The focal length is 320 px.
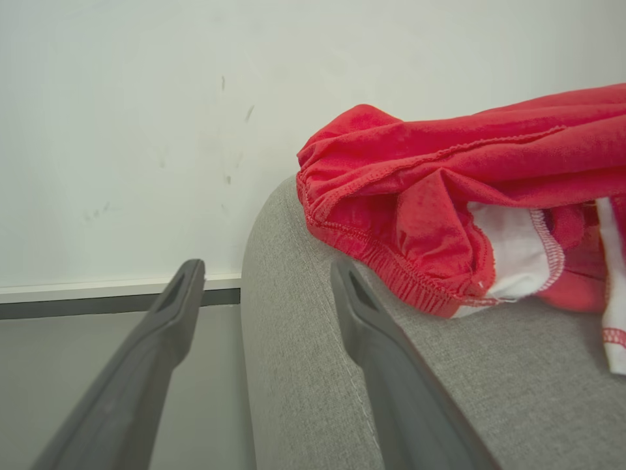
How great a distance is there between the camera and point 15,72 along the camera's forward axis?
32.0cm

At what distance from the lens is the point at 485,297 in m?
0.135

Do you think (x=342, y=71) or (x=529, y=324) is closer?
(x=529, y=324)

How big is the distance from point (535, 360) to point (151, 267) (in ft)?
1.625

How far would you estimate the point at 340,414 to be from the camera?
137 millimetres

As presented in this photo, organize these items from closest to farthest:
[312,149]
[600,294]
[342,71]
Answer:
1. [600,294]
2. [312,149]
3. [342,71]

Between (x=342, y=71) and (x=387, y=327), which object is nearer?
(x=387, y=327)

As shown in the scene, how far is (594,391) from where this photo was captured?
11.8 centimetres

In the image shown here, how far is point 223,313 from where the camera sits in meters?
0.542

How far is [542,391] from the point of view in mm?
120

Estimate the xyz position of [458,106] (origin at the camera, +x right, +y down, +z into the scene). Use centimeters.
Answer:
(19.9, -17.6, 46.7)

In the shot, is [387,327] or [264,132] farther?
[264,132]

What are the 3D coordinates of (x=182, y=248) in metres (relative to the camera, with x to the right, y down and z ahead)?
(-0.204, 0.020, 0.478)

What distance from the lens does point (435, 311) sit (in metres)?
0.143

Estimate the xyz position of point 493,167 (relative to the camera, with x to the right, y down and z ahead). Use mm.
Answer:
(75, -28, 142)

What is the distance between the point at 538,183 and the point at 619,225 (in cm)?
4.8

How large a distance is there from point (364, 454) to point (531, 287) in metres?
0.095

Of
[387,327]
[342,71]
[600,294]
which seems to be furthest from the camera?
[342,71]

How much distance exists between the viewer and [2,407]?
0.350 m

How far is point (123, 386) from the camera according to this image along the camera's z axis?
0.196ft

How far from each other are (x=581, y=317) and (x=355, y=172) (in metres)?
0.123

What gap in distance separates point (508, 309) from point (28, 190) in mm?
530

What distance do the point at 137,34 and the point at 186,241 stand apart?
0.878ft
